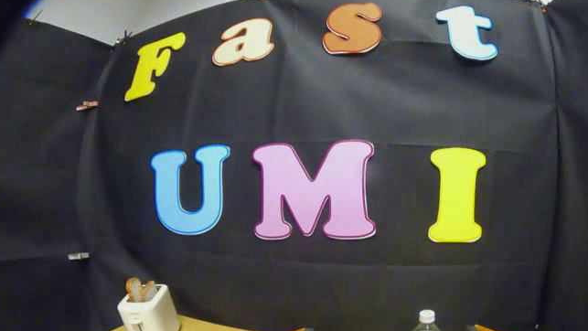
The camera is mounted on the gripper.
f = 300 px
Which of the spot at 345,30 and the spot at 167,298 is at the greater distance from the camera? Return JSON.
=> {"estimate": "spot at 345,30"}
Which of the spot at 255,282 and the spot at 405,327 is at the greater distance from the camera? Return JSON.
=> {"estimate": "spot at 255,282"}
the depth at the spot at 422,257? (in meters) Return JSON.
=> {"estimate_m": 0.702}
